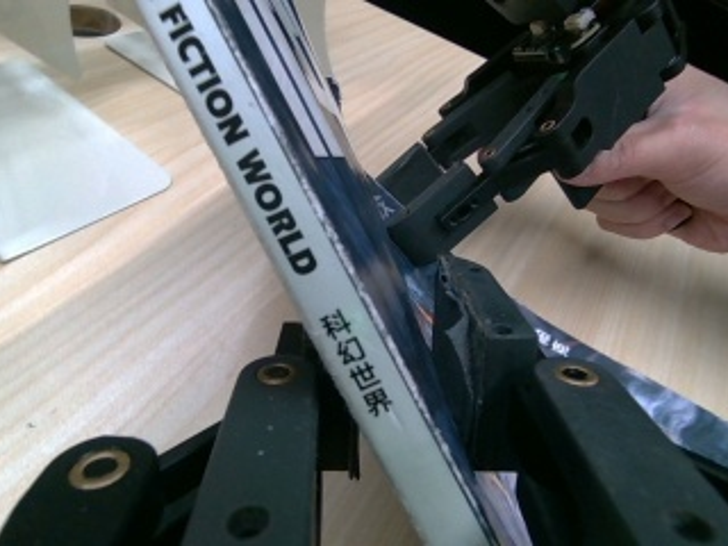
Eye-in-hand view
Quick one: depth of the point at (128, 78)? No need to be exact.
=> I'd say 29 cm.
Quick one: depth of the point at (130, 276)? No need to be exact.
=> I'd say 20 cm.
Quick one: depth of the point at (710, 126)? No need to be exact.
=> I'd say 20 cm.
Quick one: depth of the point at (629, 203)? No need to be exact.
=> I'd say 23 cm.
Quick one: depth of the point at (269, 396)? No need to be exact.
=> I'd say 7 cm.
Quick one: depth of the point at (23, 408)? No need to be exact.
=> I'd say 15 cm.
